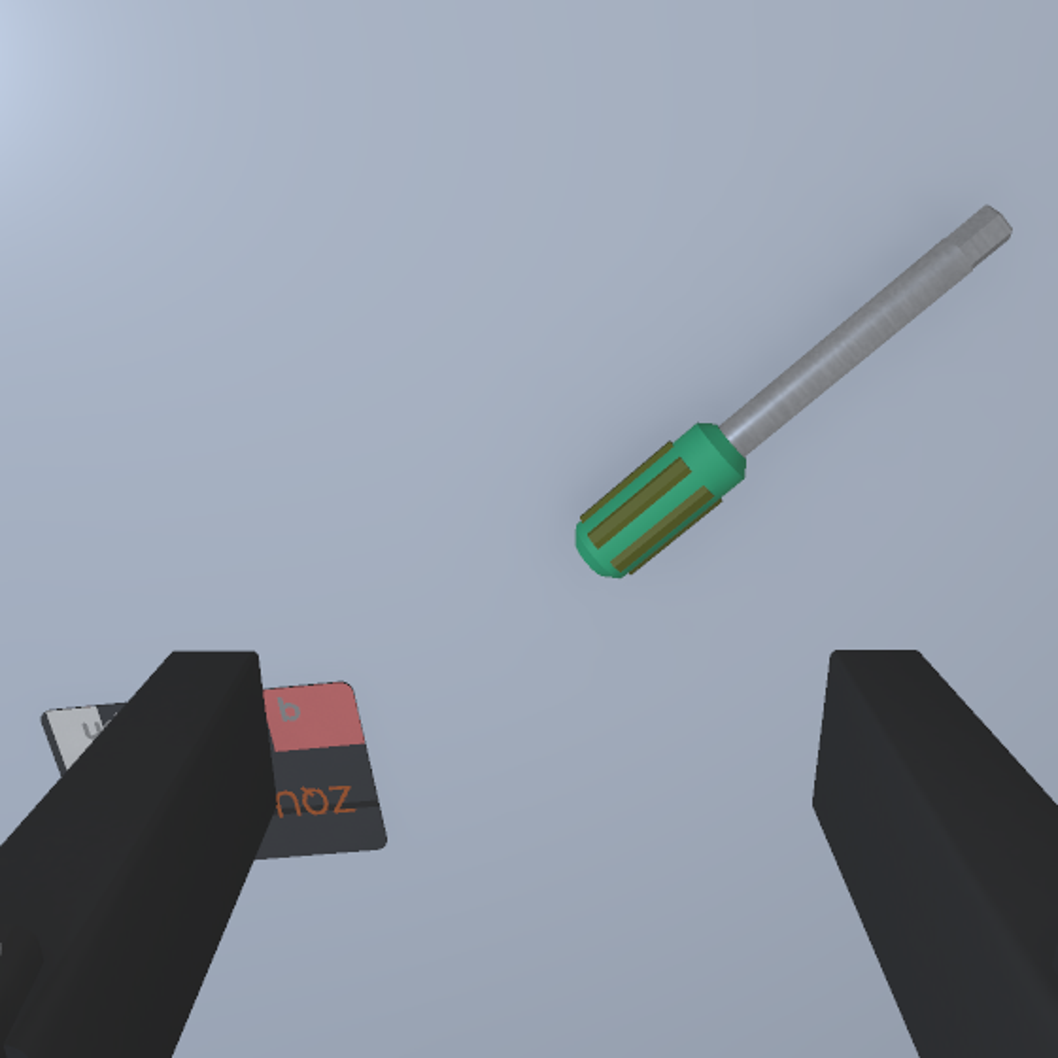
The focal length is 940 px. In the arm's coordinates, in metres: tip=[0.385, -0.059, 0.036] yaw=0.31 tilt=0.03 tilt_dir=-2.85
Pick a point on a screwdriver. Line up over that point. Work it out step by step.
Screwdriver: pixel (720, 452)
Spot straight below the gripper: (556, 426)
Gap right in the image ~ 0.035 m
Gap up in the image ~ -0.002 m
Image right, in the arm's axes = (cos(yaw), sin(yaw)) = (cos(0.31), sin(0.31)) = (0.952, 0.305)
Image up, in the arm's axes = (-sin(yaw), cos(yaw)) = (-0.305, 0.952)
Move = gap right * image right + gap up * image up = 0.035 * (0.952, 0.305) + (-0.002) * (-0.305, 0.952) = (0.034, 0.009) m
New position = tip + move = (0.385, -0.059) + (0.034, 0.009) = (0.419, -0.050) m
Distance to move = sqrt(0.034**2 + 0.009**2) = 0.035 m
Already lined up (within 0.02 m)? 0.035 >= 0.02, so no
